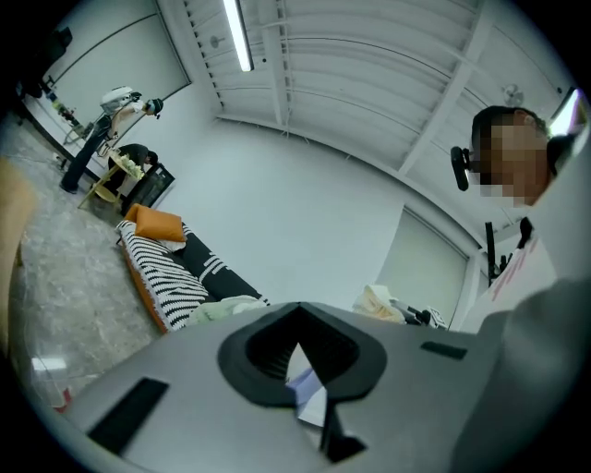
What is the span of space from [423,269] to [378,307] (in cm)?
101.6

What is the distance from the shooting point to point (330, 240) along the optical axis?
1090 millimetres

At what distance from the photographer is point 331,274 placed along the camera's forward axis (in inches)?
38.99

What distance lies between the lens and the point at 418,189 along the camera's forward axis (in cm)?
109.6

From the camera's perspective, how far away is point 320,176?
130.8 centimetres

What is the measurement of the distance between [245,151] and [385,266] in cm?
186.6

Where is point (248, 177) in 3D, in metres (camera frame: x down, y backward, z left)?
(-0.607, -1.345, 0.485)

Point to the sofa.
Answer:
[167, 272]

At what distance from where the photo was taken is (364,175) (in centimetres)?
127.0

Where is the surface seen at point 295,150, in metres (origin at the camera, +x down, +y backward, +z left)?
(-0.989, -1.450, -0.005)

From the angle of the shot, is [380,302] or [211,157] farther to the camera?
[211,157]

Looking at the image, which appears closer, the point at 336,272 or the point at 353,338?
the point at 353,338

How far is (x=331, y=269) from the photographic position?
1005 millimetres

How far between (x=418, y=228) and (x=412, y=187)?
47.6 centimetres

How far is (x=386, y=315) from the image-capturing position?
0.27 m

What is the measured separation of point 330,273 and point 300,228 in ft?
1.44

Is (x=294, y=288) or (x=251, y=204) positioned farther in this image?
(x=251, y=204)

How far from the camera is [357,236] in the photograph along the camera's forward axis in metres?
1.06
